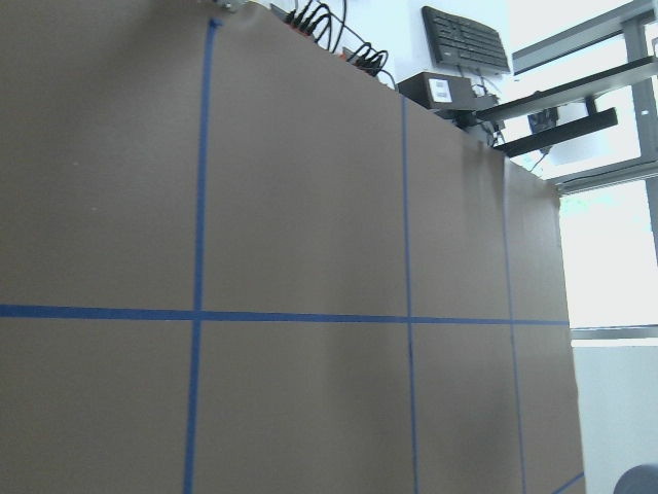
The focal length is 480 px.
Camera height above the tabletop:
45 cm
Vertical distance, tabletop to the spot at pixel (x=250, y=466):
0 cm
